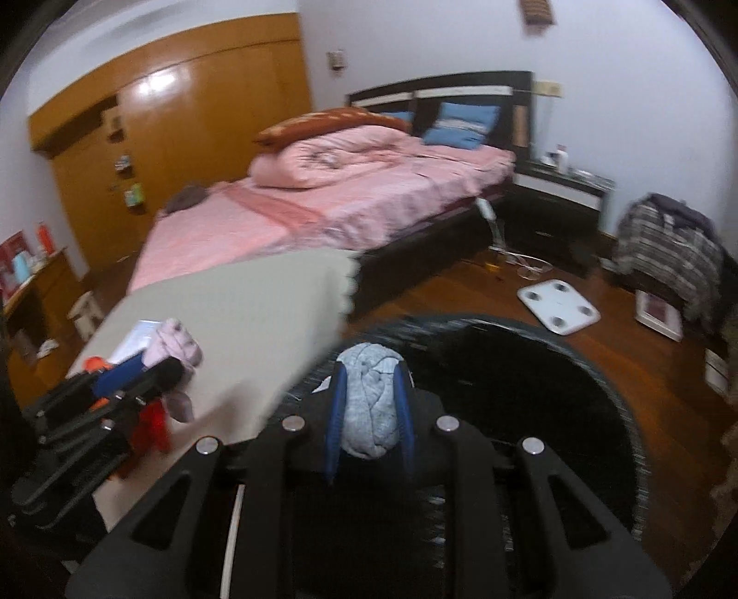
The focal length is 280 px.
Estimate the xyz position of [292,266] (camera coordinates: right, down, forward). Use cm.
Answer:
(-13.3, -6.2, 47.4)

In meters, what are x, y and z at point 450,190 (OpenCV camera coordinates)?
(0.353, -0.492, 1.142)

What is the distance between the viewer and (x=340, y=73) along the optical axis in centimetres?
223.6

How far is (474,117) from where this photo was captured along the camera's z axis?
4.352ft

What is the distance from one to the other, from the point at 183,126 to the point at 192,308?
3115 millimetres

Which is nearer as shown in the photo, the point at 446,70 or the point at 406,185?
the point at 406,185

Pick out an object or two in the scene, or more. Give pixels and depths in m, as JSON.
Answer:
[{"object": "black plastic-lined trash bin", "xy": [554, 392], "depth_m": 0.240}, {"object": "rolled-up grey knit sock", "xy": [371, 406], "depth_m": 0.104}]

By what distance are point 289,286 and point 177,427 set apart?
0.267 m

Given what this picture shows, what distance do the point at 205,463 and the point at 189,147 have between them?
3.457 m

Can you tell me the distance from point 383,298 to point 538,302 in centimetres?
65.1

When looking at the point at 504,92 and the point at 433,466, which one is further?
the point at 504,92

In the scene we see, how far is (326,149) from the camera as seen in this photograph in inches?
43.56

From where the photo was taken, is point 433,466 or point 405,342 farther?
point 405,342

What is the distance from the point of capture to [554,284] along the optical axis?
1088mm

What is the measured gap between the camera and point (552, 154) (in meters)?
1.188

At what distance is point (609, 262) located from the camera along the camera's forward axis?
114.6cm

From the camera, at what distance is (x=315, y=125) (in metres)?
1.029

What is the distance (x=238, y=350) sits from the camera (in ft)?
1.067
